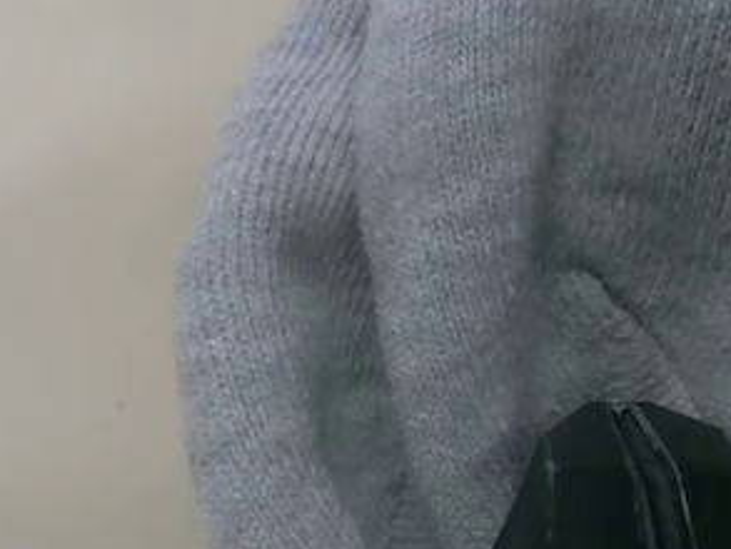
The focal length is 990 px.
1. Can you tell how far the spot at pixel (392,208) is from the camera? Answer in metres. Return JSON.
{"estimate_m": 0.092}
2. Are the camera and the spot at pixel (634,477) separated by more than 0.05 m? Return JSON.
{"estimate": true}
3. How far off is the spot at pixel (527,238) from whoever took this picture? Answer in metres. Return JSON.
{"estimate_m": 0.092}
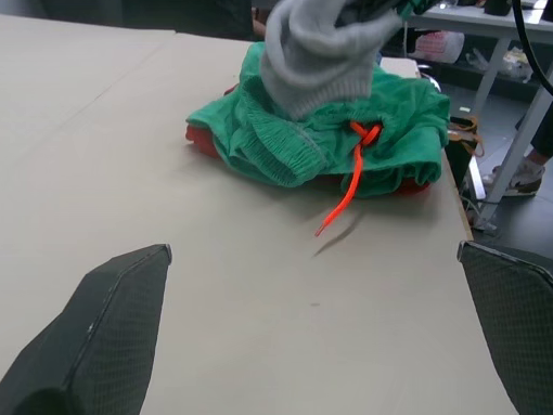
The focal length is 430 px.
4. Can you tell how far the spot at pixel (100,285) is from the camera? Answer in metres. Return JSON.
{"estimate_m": 0.070}
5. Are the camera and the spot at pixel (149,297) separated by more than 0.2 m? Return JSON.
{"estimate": false}
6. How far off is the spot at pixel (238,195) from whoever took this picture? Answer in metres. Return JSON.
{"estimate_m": 0.343}
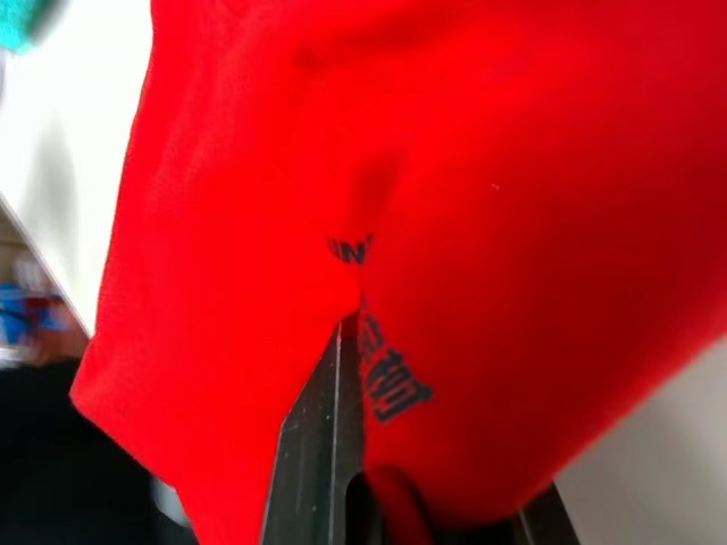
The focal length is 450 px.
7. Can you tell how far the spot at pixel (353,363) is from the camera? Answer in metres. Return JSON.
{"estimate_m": 0.068}
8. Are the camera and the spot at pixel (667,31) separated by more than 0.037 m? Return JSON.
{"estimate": true}
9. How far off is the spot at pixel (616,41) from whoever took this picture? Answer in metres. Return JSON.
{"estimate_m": 0.072}
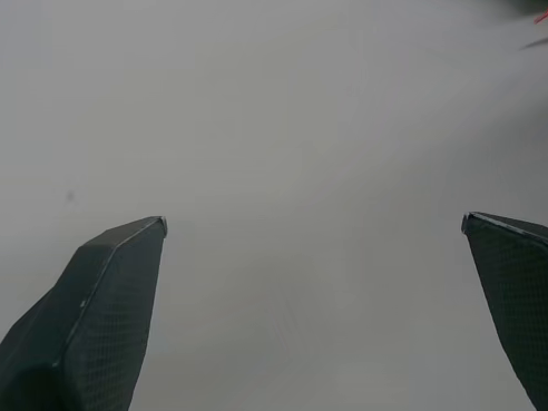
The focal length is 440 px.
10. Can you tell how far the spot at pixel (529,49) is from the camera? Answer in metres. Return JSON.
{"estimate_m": 0.258}
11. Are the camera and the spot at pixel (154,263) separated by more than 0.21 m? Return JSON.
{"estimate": false}
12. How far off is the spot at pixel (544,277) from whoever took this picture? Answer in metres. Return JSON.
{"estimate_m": 0.073}
